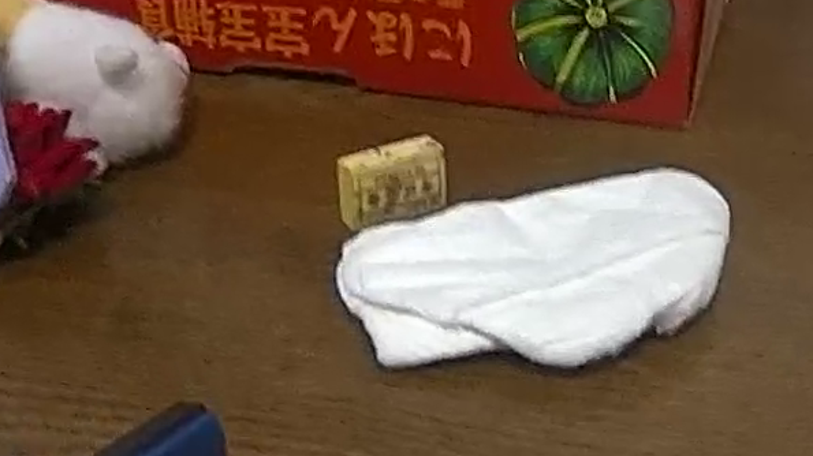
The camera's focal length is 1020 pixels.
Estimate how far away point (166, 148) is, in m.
0.34
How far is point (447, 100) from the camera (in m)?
0.39
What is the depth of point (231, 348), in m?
0.24
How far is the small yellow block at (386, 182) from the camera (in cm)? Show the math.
True size ≈ 3.4 cm
Edge pixels: (337, 194), (446, 169)
Size in the image = √((446 − 337)² + (194 − 169)²) = 112 px
Depth = focal length × true size / size in the image = 1020 × 3.4 / 112 = 31.0 cm
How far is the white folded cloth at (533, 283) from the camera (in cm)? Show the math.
True size ≈ 9.7 cm
Edge pixels: (354, 316), (727, 248)
Size in the image = √((727 − 354)² + (316 − 248)²) = 379 px
Depth = focal length × true size / size in the image = 1020 × 9.7 / 379 = 26.1 cm
